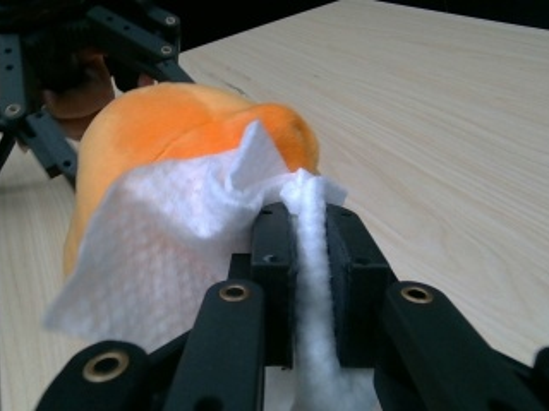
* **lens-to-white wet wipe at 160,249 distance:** 10 centimetres
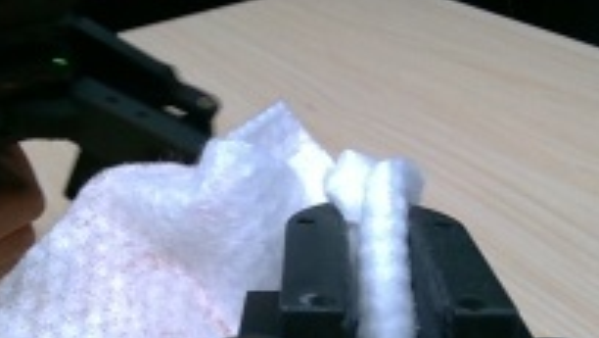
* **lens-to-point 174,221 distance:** 11 centimetres
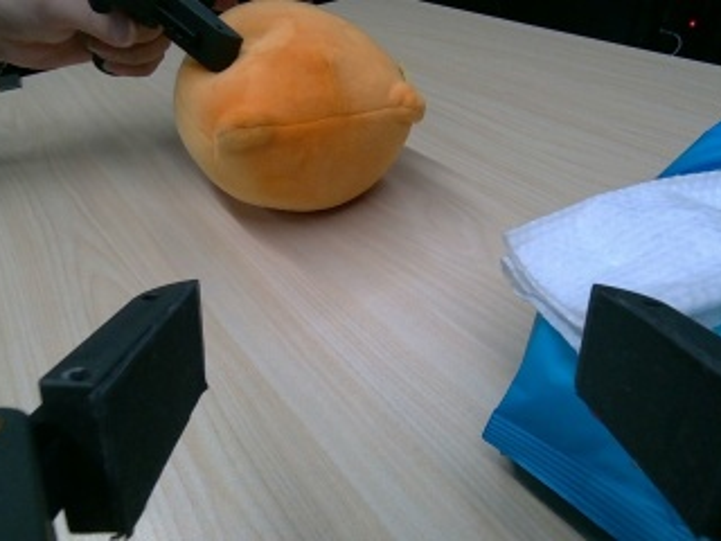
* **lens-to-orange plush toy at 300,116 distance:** 24 centimetres
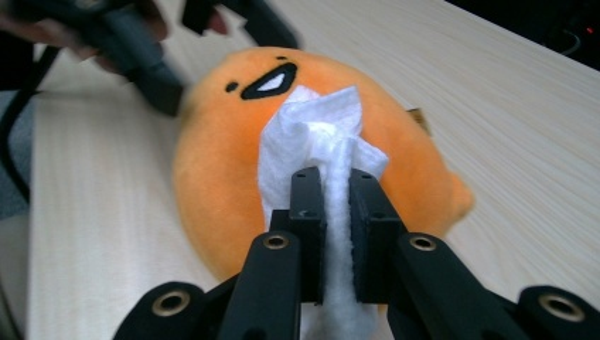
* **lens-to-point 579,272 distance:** 19 centimetres
